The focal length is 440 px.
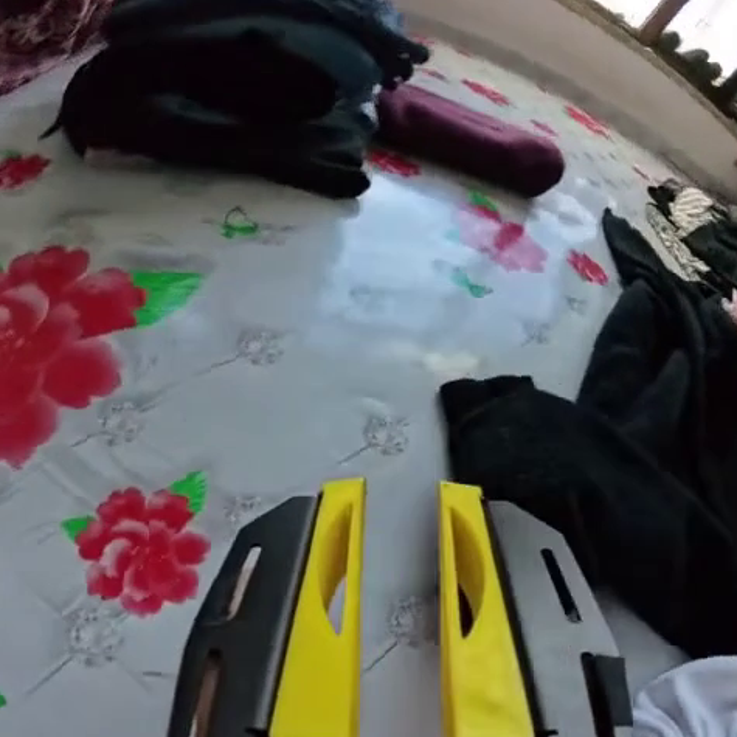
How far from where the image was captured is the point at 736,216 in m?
0.994

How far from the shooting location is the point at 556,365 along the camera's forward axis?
47.4 cm

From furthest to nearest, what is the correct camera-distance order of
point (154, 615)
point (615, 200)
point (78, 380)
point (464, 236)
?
point (615, 200), point (464, 236), point (78, 380), point (154, 615)

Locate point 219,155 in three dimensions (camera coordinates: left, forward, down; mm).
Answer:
(182, 503, -266)

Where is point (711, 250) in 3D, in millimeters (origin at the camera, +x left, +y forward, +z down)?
(-859, 911, -362)

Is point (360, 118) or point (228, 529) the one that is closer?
point (228, 529)

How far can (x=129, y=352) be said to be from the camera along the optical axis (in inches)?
12.91

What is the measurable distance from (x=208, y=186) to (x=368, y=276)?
0.218m

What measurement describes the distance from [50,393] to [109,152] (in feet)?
1.170

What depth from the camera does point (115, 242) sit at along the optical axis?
0.392 meters

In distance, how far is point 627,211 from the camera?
922 mm

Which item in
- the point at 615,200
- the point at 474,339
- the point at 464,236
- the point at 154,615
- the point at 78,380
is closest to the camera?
the point at 154,615

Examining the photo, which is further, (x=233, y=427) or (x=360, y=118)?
(x=360, y=118)

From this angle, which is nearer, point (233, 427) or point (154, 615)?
point (154, 615)

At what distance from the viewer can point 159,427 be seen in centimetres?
29.9

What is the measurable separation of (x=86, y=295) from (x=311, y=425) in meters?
0.235

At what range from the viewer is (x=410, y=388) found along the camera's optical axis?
0.386 m

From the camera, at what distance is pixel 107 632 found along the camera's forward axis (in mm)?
205

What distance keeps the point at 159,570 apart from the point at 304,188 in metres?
0.449

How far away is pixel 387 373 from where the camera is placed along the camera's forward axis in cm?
38.9

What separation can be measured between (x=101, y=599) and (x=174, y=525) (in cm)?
6.9

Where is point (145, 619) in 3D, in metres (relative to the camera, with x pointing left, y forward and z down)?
(0.143, 0.218, 0.143)

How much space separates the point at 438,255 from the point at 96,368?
0.384m
